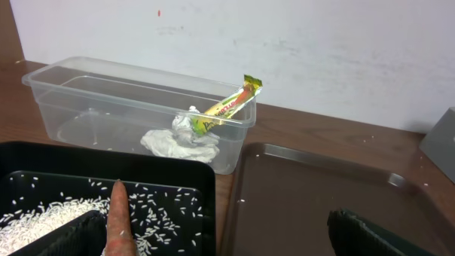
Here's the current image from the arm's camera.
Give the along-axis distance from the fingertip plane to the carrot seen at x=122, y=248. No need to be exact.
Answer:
3 inches.
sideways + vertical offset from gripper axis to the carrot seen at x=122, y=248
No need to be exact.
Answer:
Left by 3 inches; down by 5 inches.
